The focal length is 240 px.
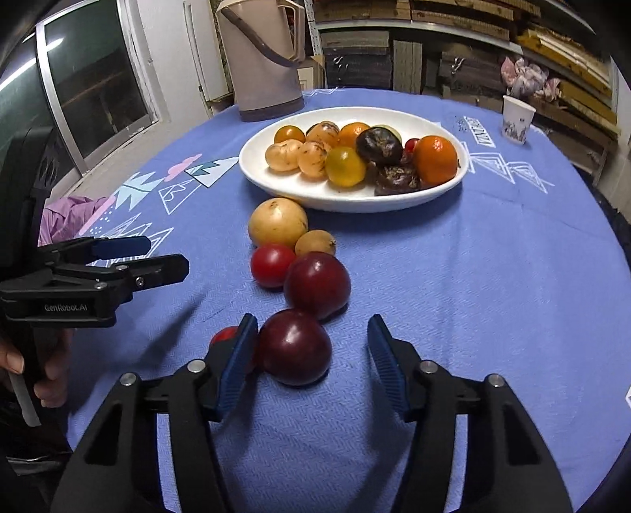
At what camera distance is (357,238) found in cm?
19.0

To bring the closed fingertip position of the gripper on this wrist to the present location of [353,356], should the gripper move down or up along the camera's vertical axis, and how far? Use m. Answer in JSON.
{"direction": "down", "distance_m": 0.019}

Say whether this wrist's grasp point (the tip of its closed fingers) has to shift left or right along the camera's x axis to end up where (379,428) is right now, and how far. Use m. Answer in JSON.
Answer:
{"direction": "right", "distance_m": 0.034}

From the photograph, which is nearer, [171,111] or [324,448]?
[324,448]

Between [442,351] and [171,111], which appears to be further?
[171,111]

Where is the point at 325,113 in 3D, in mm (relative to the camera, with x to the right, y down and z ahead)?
(22, -225, 324)

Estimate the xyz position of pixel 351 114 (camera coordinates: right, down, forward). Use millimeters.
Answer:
(61, -225, 322)

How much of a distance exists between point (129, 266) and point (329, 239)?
0.424 ft

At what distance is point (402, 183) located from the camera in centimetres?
18.2

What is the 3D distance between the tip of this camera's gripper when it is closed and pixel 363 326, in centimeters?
3.3

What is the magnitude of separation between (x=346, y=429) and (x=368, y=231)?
146mm

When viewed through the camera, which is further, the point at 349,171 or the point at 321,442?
the point at 349,171

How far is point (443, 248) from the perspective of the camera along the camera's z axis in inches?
6.74

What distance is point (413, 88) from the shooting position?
1.01m

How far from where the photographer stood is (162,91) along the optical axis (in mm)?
940

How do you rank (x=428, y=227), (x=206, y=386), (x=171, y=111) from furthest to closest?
(x=171, y=111) > (x=428, y=227) > (x=206, y=386)

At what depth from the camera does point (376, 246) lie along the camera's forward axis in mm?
182

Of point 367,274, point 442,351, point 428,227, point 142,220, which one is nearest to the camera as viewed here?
point 442,351

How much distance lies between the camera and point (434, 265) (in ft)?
0.53

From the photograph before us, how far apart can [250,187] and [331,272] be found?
0.18 meters

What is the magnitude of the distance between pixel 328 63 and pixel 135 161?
123.3cm

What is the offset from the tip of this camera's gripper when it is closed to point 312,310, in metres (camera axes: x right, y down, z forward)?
(-0.001, -0.009, 0.002)

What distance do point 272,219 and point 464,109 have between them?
575 mm

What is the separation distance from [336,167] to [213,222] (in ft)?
0.43

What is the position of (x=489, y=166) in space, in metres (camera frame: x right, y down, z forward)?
(0.239, -0.126, 0.243)

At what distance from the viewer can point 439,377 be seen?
6.6 cm

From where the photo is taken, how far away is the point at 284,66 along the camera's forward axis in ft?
1.25
